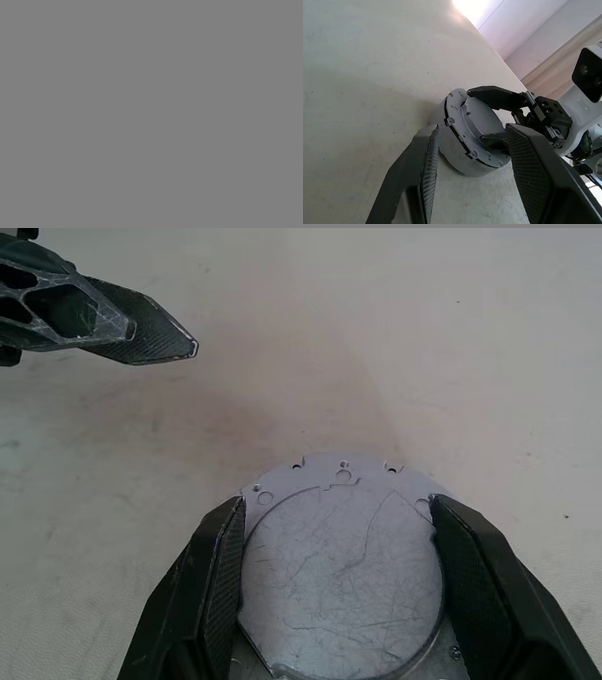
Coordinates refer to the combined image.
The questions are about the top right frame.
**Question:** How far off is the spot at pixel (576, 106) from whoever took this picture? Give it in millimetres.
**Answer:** 188 mm

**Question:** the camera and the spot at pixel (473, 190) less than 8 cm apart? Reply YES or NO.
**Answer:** NO

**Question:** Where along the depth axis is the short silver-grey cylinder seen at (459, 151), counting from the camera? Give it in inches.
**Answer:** 6.6 in

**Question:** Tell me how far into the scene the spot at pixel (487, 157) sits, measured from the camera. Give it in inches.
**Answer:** 6.7 in

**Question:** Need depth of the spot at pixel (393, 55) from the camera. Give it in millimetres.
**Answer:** 234 mm

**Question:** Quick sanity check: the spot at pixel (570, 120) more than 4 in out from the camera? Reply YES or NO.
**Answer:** YES

